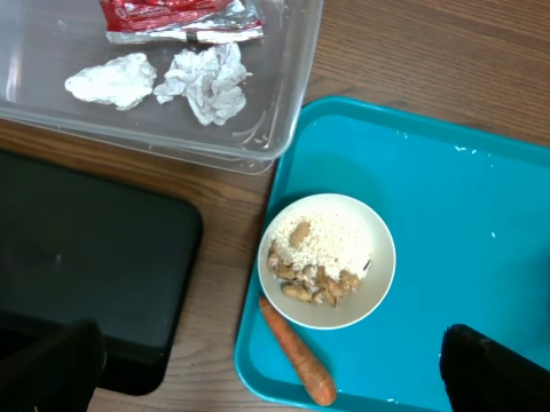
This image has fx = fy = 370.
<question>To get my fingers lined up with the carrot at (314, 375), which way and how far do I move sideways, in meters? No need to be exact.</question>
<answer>Right by 0.04 m.</answer>
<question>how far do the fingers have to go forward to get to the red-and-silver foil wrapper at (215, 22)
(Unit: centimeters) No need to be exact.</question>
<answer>27 cm.</answer>
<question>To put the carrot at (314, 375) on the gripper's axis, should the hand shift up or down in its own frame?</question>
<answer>Down.</answer>
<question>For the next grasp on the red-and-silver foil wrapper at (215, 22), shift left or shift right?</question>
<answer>Left.</answer>
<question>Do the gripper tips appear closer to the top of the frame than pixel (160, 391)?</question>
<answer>Yes.</answer>
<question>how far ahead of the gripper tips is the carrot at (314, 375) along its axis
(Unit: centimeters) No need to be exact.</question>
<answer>17 cm.</answer>
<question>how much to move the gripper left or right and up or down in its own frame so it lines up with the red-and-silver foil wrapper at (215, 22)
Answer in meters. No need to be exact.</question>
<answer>Left by 0.05 m / up by 0.07 m.</answer>
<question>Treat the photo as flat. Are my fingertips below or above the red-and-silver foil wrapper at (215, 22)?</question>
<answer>Below.</answer>
